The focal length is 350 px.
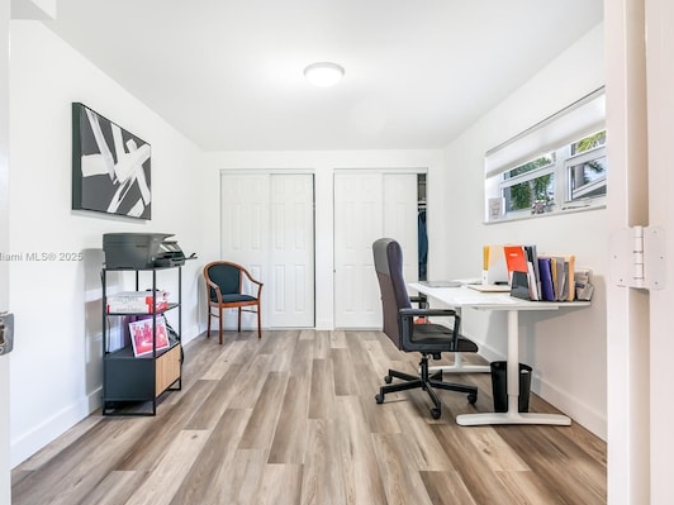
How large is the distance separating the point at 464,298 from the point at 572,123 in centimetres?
138

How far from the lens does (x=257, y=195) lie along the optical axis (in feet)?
15.5

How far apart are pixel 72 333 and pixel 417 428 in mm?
2257

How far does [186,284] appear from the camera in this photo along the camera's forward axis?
4096 millimetres

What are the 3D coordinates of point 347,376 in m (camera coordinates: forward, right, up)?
(3.01, 0.09, -1.07)

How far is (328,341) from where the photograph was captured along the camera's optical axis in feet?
13.7

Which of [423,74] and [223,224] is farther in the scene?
[223,224]

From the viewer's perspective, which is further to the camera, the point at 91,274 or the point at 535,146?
the point at 535,146

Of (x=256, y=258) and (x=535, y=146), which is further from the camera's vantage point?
(x=256, y=258)

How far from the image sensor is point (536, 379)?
2684 mm

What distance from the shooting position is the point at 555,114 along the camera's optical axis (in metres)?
2.50

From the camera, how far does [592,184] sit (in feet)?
7.28

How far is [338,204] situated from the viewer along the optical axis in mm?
4750

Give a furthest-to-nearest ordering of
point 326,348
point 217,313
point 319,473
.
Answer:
1. point 217,313
2. point 326,348
3. point 319,473

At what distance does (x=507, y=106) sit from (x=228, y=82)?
7.73 feet

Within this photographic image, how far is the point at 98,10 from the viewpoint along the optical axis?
188 cm

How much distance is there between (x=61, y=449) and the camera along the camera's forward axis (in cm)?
187

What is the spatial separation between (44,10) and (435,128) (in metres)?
3.63

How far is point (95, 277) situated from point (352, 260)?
304cm

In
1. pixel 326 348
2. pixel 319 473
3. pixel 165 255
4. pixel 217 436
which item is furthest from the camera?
pixel 326 348

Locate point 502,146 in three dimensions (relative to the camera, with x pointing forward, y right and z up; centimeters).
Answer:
(320, 147, 95)

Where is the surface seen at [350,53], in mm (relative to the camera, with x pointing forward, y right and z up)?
(2355, 83, 1327)

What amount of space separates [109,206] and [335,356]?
2413 mm
